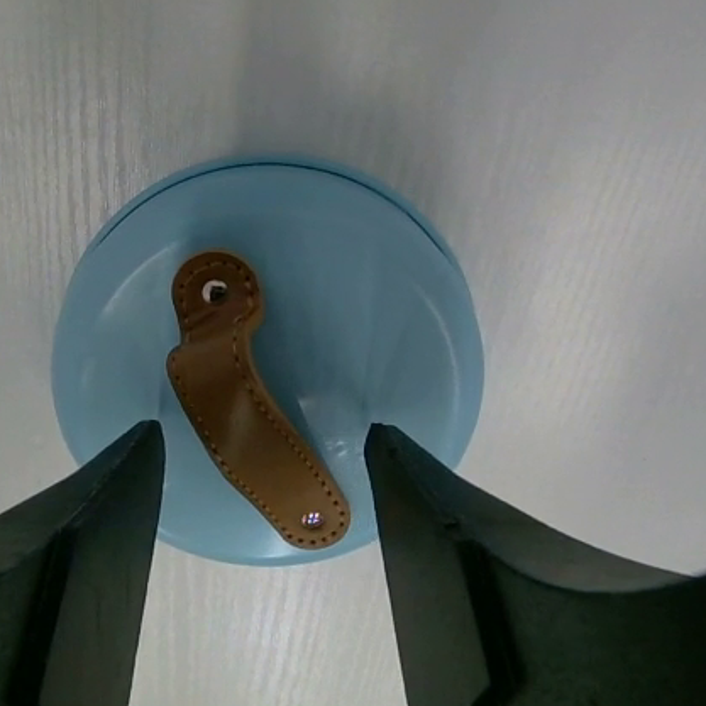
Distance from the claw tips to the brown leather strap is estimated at 1.3 cm.
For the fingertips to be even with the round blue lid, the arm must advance 1.4 cm.
